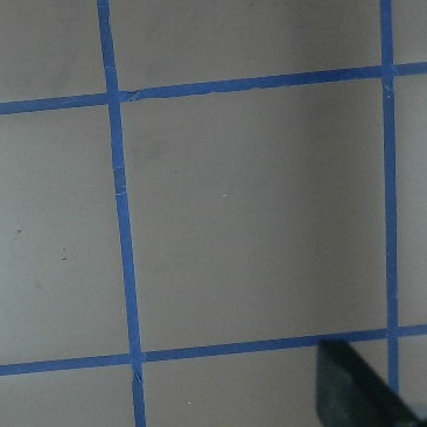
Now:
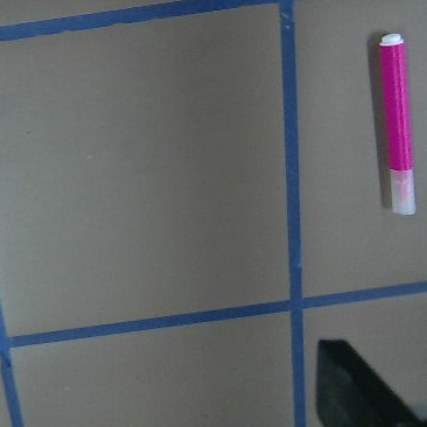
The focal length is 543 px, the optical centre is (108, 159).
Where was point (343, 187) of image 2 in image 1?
out of view
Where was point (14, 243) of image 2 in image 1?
[155, 266]
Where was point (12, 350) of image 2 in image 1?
[143, 365]
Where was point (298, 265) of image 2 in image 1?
[394, 297]
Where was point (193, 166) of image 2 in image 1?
[309, 206]
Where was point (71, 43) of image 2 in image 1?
[217, 102]
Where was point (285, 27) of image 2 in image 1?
[386, 97]
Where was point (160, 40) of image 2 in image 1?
[287, 102]
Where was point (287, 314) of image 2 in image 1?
[385, 341]
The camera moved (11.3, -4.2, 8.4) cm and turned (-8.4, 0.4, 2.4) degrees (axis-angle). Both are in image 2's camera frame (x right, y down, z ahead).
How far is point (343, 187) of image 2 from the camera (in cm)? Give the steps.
In image 1: out of view, so can't triangulate
Depth by eye ≈ 40.8 cm
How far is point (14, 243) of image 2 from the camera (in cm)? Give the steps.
In image 1: (155, 266)
Lens distortion: small
Without the rotation = (155, 266) rotated by (8.4, -0.4, -2.4) degrees = (153, 183)
Shift in x = 153 − 14 = 139 px
Pixels from centre = 153 − 108 = 45 px
Depth = (focal length × move right − pixels from centre × move ahead) ÷ shift = (543 × 11.3 − 45 × 8.4) ÷ 139 = (6135.9 − 378) ÷ 139 = 5757.9 ÷ 139 = 41.4 cm
